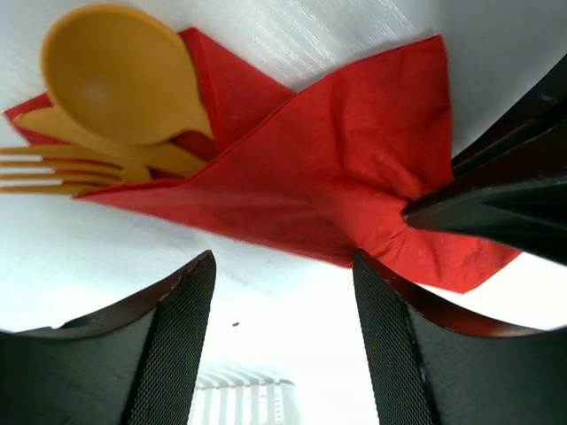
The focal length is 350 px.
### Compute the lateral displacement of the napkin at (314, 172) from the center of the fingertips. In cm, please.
right: 1.2 cm

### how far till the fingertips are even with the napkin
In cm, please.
1.6 cm

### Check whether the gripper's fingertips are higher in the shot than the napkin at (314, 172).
no

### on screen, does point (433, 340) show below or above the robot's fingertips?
below

